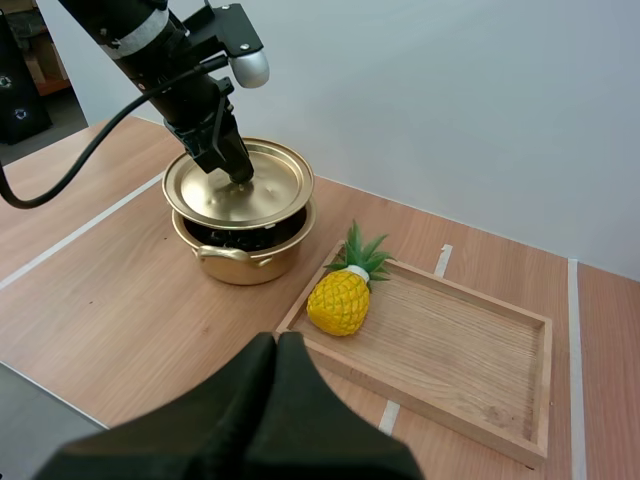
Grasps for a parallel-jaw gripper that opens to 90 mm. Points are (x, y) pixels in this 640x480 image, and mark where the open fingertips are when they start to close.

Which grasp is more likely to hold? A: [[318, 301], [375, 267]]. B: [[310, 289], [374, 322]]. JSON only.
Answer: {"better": "B", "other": "too_narrow"}

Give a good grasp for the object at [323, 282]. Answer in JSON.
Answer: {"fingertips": [[315, 268], [375, 295]]}

